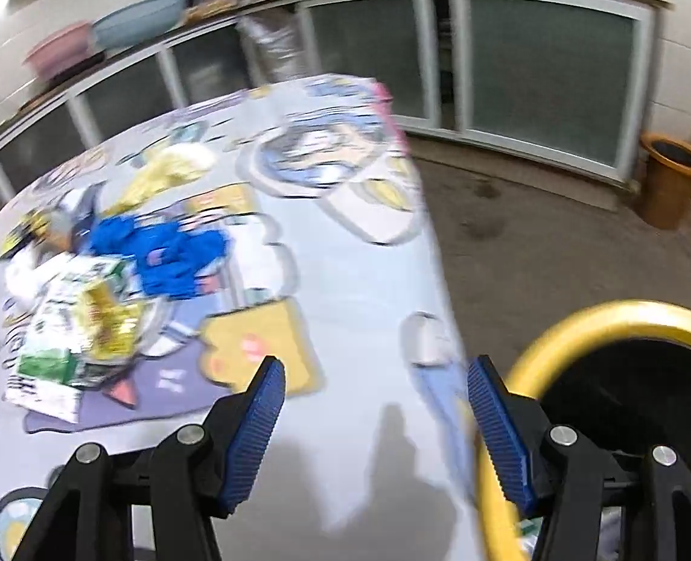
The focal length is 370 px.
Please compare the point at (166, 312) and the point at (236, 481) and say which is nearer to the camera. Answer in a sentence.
The point at (236, 481) is closer to the camera.
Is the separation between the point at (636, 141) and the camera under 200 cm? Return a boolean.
True
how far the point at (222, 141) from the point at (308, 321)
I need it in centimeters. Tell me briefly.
About 36.7 cm.
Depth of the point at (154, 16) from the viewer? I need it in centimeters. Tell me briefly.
Depth: 123.0 cm.
